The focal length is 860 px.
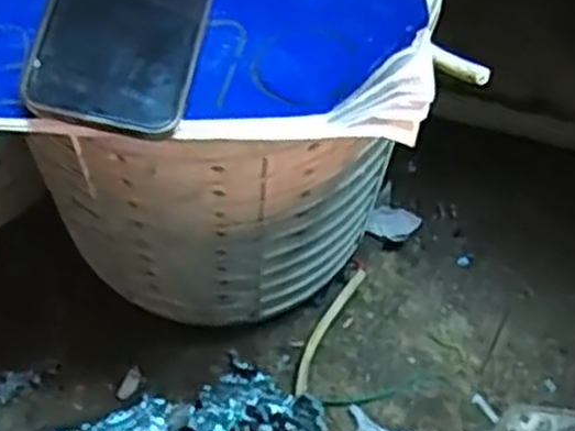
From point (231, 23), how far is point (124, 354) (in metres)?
0.421

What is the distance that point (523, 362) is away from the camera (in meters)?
0.751

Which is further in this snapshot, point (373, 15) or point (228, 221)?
point (228, 221)

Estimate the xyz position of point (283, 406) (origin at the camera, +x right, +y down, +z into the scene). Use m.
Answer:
(-0.004, 0.148, 0.673)

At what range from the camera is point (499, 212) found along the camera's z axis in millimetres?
837

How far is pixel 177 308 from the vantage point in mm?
664

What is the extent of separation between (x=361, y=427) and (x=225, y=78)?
39.5cm

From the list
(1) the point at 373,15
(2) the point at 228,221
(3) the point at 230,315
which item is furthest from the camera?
(3) the point at 230,315

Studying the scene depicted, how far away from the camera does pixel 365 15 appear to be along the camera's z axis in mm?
456

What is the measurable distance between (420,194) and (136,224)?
35.6cm

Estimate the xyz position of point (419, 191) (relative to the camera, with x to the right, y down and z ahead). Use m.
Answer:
(0.124, -0.023, 0.833)

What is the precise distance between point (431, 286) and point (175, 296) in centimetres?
25.6

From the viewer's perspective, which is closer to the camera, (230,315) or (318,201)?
(318,201)

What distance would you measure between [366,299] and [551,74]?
248 mm

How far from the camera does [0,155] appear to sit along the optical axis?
2.254 ft

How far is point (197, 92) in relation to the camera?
423mm

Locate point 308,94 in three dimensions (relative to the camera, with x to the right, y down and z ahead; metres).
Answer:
(0.010, -0.061, 0.432)

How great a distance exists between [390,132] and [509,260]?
1.333ft

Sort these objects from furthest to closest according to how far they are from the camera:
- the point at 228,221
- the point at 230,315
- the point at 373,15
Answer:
the point at 230,315, the point at 228,221, the point at 373,15

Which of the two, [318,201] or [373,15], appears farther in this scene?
[318,201]

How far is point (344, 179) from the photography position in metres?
0.552

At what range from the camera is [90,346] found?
30.37 inches

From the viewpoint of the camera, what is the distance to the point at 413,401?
73.8 cm
